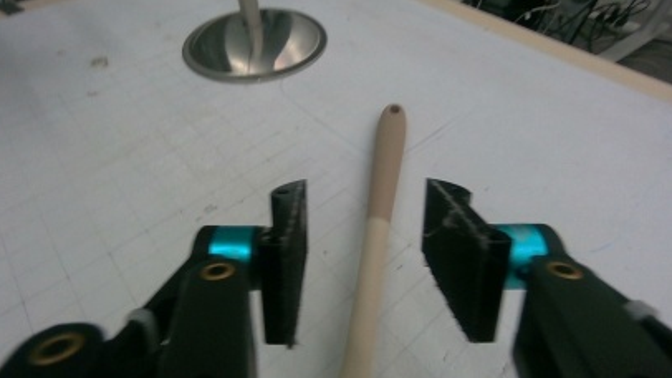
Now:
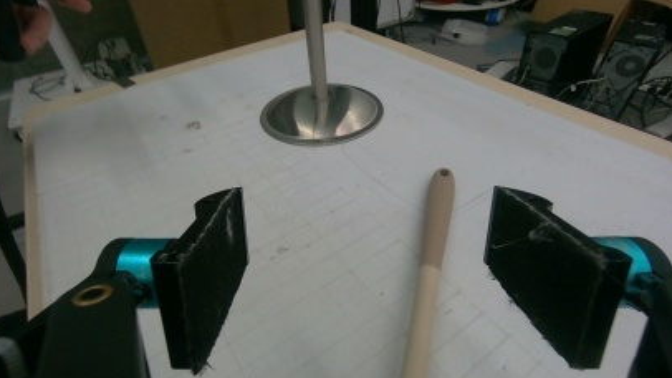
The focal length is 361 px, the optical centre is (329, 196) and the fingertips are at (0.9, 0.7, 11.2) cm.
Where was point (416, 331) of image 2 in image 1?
[362, 293]
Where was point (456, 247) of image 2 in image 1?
[407, 194]
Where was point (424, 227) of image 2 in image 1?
[372, 173]
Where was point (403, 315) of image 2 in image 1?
[349, 276]
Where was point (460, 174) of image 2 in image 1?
[413, 110]
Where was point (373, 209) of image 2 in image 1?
[315, 155]
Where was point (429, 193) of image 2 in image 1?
[378, 133]
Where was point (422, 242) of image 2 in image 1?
[370, 191]
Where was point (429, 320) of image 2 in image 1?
[377, 280]
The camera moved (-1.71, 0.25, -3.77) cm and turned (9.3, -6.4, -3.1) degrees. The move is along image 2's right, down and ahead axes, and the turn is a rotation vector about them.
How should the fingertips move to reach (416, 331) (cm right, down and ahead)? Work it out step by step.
In image 1: (362, 293)
Lens distortion: small
Without the rotation = (362, 293) rotated by (-9.3, 6.4, 3.1) degrees = (399, 365)
Shift in y = 365 - 331 = 34 px
Pixels from centre = 365 - 196 = 169 px
Depth = (focal length · move down - pixels from centre · move ahead) / shift = (361 · 0.25 - 169 · (-3.77)) / 34 = (90.25 - (-637.13)) / 34 = 727.38 / 34 = 21.4 cm
Right of the camera = (x - centre x) · depth / focal length = (416 - 329) · 21.4 / 361 = 5.2 cm
Down from the camera = (y - centre y) · depth / focal length = (331 - 196) · 21.4 / 361 = 8.0 cm
Offset = (right, down, depth) - fingertips = (5.2, 8.0, 21.4) - (0.9, 0.7, 11.2) = (4.3, 7.3, 10.2) cm
Between the fingers? no
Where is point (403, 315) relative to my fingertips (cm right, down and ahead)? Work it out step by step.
In image 1: (349, 276)
Lens distortion: small
Without the rotation = (349, 276) rotated by (-9.3, 6.4, 3.1) degrees = (386, 344)
Shift in y = 344 - 315 = 29 px
Pixels from centre = 344 - 196 = 148 px
Depth = (focal length · move down - pixels from centre · move ahead) / shift = (361 · 0.25 - 148 · (-3.77)) / 29 = (90.25 - (-557.96)) / 29 = 648.21 / 29 = 22.4 cm
Right of the camera = (x - centre x) · depth / focal length = (403 - 329) · 22.4 / 361 = 4.6 cm
Down from the camera = (y - centre y) · depth / focal length = (315 - 196) · 22.4 / 361 = 7.4 cm
Offset = (right, down, depth) - fingertips = (4.6, 7.4, 22.4) - (0.9, 0.7, 11.2) = (3.7, 6.7, 11.2) cm
Between the fingers? no
